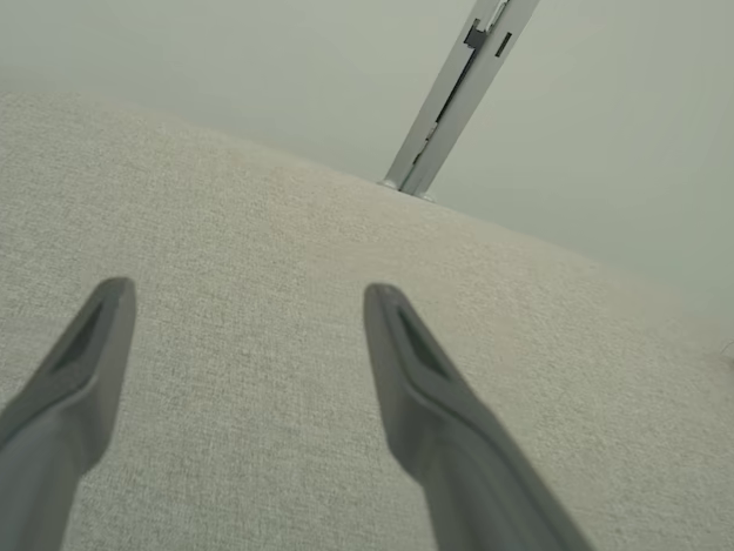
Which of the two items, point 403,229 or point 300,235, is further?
point 403,229

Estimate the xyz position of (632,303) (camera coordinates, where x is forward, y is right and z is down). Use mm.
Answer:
(562, 226, 24)

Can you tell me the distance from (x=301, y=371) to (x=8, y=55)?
76.5 centimetres

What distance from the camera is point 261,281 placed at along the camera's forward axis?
12.94 inches

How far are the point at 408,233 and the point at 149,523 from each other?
1.056 feet

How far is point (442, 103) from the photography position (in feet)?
3.004

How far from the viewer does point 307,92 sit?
0.865m

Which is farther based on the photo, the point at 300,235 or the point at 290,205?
the point at 290,205

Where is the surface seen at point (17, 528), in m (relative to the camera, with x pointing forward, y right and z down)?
(0.056, -0.038, 0.028)

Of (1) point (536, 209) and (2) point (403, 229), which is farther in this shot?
(1) point (536, 209)

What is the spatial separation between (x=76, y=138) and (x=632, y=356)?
1.408ft

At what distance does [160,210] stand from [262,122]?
1.879 feet

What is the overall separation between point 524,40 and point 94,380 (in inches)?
35.98

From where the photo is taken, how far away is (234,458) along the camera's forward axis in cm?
23.3

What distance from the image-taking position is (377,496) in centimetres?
25.6

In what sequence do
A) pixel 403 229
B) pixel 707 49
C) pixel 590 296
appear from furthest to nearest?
pixel 707 49 → pixel 590 296 → pixel 403 229

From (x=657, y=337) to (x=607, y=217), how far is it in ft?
1.952

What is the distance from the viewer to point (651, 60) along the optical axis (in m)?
0.925

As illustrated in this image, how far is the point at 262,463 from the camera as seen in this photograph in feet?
0.783

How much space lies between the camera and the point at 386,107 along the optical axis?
2.961 ft

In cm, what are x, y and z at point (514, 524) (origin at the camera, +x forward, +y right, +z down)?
(6.9, 1.6, 2.8)

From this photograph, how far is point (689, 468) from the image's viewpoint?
0.378 metres

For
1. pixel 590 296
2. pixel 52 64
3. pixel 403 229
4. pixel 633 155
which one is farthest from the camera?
pixel 633 155
